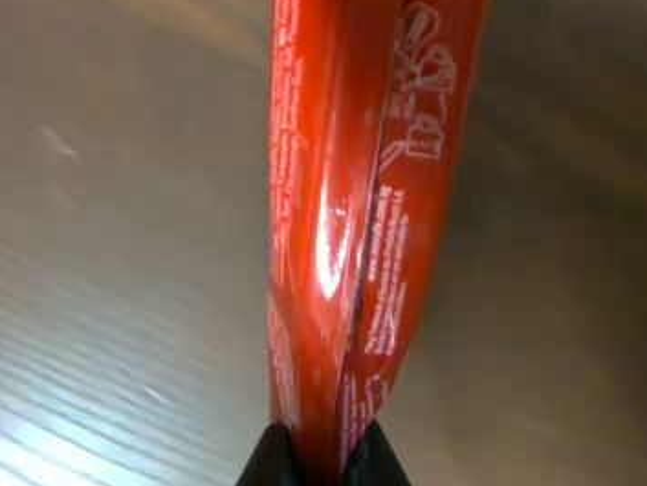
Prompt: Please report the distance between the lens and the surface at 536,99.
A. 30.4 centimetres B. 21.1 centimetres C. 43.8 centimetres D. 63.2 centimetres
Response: B. 21.1 centimetres

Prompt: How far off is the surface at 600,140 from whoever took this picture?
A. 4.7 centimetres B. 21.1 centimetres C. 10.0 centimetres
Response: B. 21.1 centimetres

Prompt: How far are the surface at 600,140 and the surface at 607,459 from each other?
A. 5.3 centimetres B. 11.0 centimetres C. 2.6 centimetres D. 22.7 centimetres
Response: B. 11.0 centimetres

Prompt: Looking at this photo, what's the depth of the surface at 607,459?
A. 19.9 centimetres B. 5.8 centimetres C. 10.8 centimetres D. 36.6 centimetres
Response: A. 19.9 centimetres

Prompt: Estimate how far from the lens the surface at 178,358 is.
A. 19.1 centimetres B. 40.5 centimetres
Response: A. 19.1 centimetres

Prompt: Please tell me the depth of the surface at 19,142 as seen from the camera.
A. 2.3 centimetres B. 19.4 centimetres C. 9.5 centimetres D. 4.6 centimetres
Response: B. 19.4 centimetres

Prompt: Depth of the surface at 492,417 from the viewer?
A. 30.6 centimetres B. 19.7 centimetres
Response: B. 19.7 centimetres

